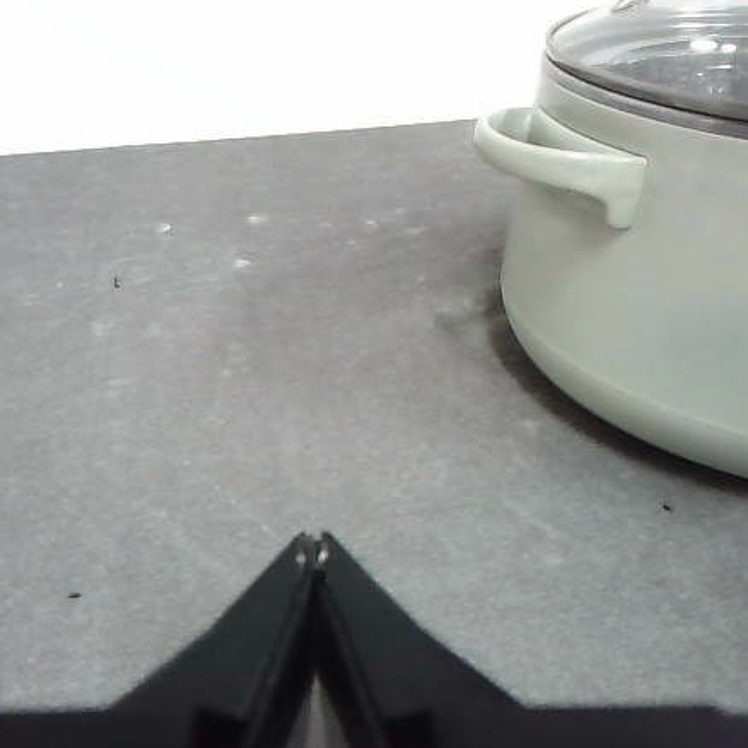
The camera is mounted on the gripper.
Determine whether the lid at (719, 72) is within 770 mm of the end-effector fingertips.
Yes
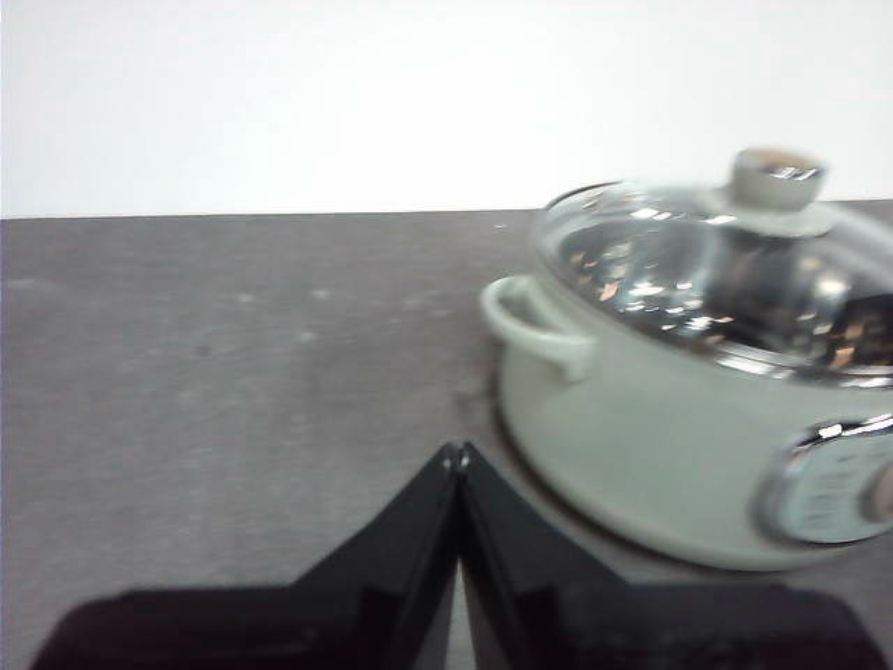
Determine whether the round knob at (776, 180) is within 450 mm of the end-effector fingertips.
Yes
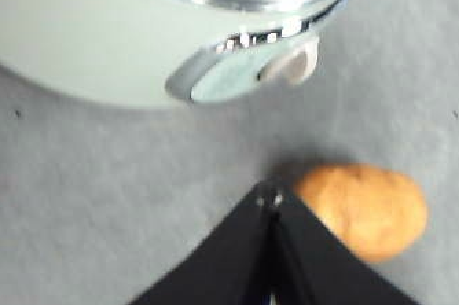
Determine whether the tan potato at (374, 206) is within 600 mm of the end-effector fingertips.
Yes
